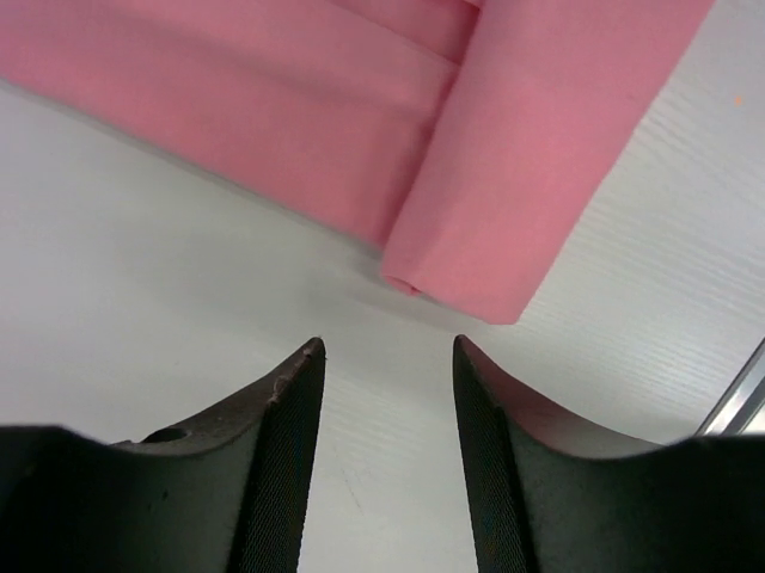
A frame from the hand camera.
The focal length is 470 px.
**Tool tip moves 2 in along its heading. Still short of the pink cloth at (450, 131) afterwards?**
yes

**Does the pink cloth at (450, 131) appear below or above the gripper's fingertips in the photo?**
above

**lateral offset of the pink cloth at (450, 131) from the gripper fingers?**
0.026 m to the right

